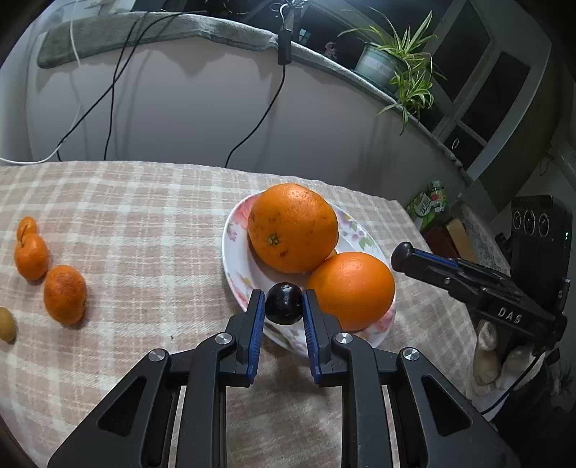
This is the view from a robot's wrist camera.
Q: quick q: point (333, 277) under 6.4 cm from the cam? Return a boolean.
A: False
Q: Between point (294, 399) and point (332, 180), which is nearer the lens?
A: Of point (332, 180) and point (294, 399), the camera is closer to point (294, 399).
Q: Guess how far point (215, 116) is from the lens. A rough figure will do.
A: Point (215, 116) is at a depth of 34 cm.
